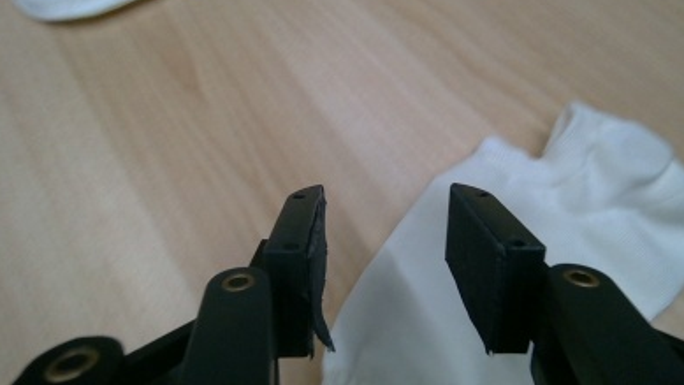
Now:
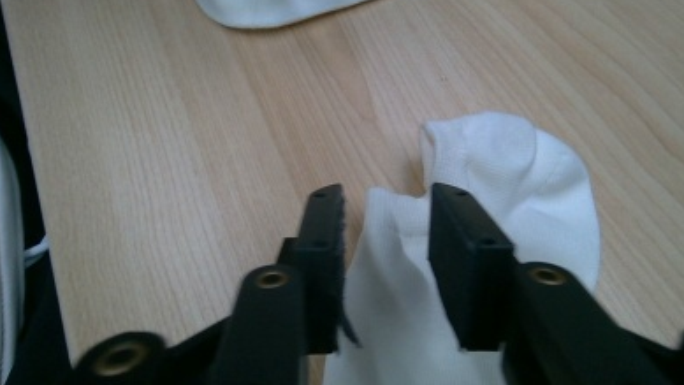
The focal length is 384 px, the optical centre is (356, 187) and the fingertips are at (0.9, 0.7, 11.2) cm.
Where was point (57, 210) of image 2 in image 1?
out of view
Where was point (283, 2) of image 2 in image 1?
out of view
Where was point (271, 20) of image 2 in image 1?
[89, 8]
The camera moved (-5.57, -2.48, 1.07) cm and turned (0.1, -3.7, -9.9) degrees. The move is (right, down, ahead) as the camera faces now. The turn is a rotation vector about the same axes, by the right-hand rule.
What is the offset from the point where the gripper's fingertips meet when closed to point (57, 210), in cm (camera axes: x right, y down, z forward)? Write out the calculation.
Same point in image 1: out of view, so can't triangulate
Depth by eye ≈ 13.2 cm
Right of the camera = (x - centre x) · depth / focal length = (57 - 356) · 13.2 / 384 = -10.3 cm
Down from the camera = (y - centre y) · depth / focal length = (210 - 187) · 13.2 / 384 = 0.8 cm
From the fingertips = (right, down, depth) - fingertips = (-10.3, 0.8, 13.2) - (0.9, 0.7, 11.2) = (-11.2, 0.1, 2.0) cm
Between the fingers? no
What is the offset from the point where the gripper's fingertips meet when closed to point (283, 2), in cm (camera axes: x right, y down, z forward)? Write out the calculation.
Same point in image 1: out of view, so can't triangulate
Depth by eye ≈ 16.9 cm
Right of the camera = (x - centre x) · depth / focal length = (283 - 356) · 16.9 / 384 = -3.2 cm
Down from the camera = (y - centre y) · depth / focal length = (2 - 187) · 16.9 / 384 = -8.1 cm
From the fingertips = (right, down, depth) - fingertips = (-3.2, -8.1, 16.9) - (0.9, 0.7, 11.2) = (-4.1, -8.8, 5.7) cm
Between the fingers? no
